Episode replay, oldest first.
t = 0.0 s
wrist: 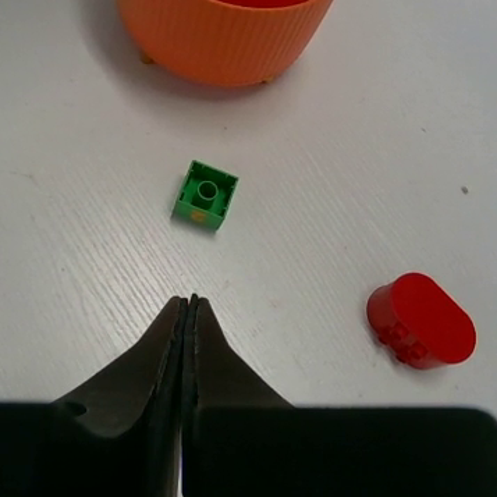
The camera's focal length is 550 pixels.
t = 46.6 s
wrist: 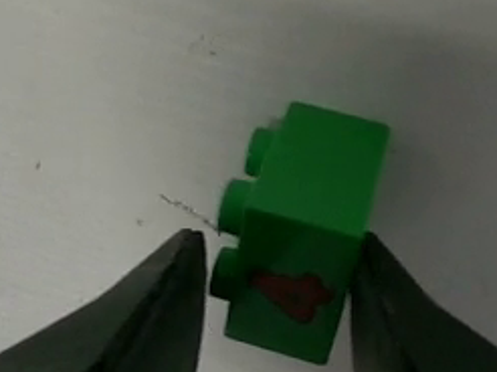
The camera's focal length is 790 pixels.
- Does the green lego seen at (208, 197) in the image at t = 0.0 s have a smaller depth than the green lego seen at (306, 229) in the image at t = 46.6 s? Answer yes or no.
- No
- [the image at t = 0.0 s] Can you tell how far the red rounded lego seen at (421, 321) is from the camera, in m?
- 0.332 m
